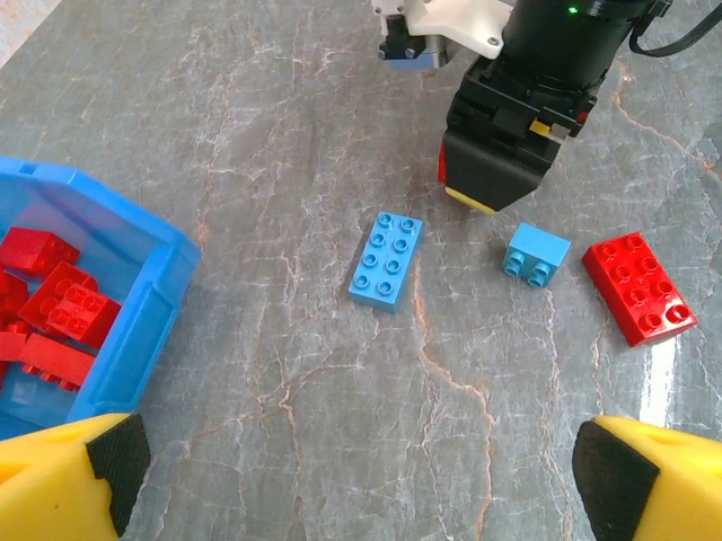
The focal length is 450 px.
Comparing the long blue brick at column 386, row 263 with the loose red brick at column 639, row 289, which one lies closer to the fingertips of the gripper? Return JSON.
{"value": "long blue brick"}
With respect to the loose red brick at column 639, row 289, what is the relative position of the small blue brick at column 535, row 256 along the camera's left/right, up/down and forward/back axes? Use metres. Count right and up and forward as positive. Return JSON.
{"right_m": -0.057, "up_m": 0.019, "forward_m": 0.009}
